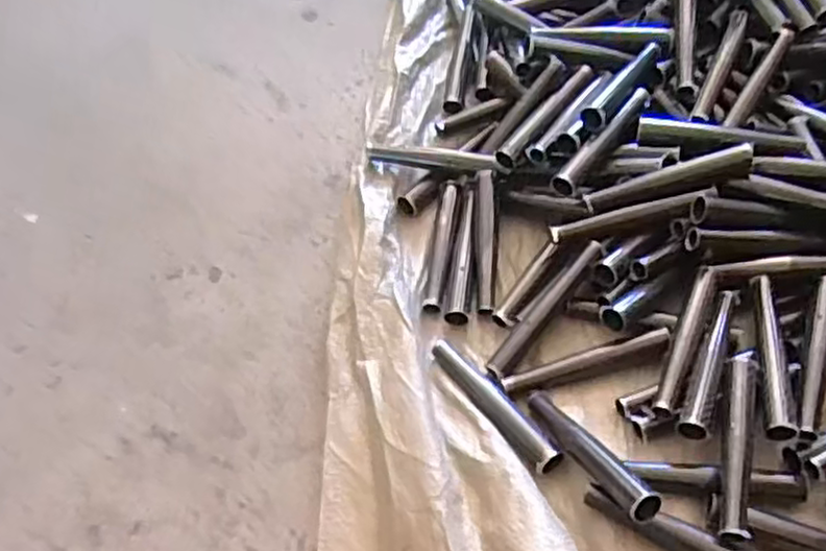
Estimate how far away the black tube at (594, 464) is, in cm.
57.4
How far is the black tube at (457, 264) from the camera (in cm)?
72.0
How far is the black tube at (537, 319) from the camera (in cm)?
66.8
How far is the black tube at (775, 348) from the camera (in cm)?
61.7
